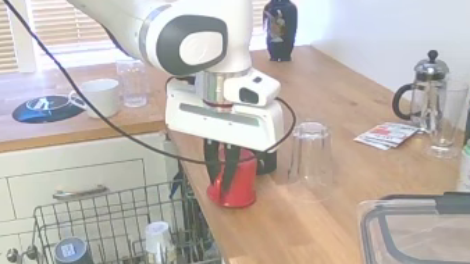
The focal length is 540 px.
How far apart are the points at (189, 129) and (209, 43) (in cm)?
19.5
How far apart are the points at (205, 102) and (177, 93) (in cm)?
5.7
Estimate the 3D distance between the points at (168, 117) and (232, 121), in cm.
11.9
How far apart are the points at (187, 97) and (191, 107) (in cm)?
1.8
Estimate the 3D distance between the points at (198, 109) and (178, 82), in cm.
5.6
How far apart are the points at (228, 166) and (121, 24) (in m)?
0.284
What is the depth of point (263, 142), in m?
0.832
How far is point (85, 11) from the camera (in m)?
0.764
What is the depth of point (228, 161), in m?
0.888
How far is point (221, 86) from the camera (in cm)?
80.5
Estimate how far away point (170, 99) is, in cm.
88.9
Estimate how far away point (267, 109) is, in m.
0.804
